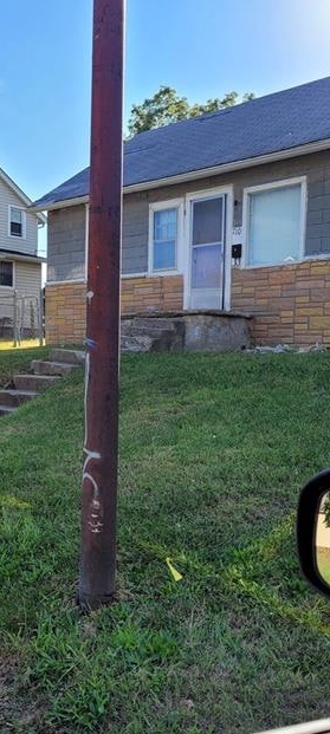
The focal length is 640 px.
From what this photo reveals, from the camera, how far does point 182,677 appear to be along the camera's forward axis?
2.44 m

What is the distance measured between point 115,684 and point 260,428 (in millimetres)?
3071

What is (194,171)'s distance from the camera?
1085cm

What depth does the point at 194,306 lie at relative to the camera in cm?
1134

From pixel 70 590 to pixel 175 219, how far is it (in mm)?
9322

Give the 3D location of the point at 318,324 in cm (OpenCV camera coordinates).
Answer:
(227, -63, 959)

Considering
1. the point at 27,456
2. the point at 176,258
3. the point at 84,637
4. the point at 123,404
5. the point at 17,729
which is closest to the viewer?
the point at 17,729

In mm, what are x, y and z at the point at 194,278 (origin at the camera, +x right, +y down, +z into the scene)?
(519, -1559, 11393)

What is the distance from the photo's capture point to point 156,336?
32.2ft

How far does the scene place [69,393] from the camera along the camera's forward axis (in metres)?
7.68

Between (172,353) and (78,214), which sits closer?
(172,353)

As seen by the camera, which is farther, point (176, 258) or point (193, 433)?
point (176, 258)

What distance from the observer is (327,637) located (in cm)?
267

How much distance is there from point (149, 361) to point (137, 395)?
191cm

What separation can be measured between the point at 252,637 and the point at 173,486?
1.54 metres

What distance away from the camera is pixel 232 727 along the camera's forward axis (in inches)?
85.9

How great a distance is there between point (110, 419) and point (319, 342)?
22.7ft

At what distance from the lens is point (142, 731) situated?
2.17 meters

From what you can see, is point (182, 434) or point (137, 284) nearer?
point (182, 434)

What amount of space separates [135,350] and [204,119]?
6.73 metres

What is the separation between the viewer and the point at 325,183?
957cm

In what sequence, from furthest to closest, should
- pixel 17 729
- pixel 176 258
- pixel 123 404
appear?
1. pixel 176 258
2. pixel 123 404
3. pixel 17 729

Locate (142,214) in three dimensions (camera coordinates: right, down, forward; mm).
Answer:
(-417, -2824, 12008)
